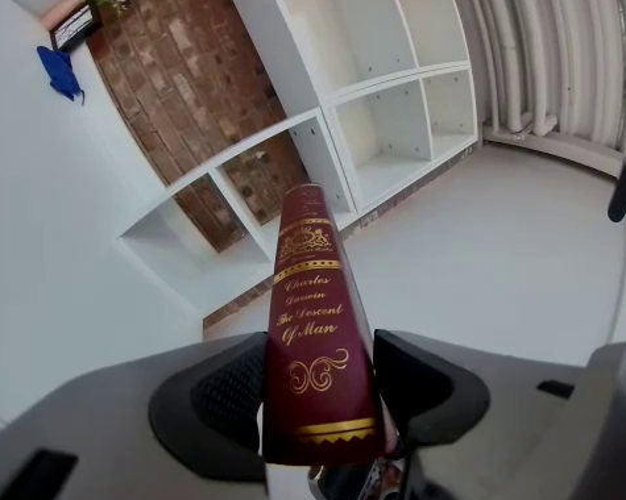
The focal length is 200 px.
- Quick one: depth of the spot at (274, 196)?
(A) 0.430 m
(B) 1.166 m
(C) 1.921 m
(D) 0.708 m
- D
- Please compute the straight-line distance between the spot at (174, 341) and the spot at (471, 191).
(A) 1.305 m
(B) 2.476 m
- A
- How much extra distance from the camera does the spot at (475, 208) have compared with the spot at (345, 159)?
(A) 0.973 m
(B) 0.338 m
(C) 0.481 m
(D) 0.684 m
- B
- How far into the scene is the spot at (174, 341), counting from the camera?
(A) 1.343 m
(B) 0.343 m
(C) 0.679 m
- B
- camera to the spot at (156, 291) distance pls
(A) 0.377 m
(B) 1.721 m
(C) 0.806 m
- A
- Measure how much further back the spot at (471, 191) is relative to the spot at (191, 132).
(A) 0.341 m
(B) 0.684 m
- A
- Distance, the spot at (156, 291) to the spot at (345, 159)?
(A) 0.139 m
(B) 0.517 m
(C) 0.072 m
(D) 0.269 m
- B
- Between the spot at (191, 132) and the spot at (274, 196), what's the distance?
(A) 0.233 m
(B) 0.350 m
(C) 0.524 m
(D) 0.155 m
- B
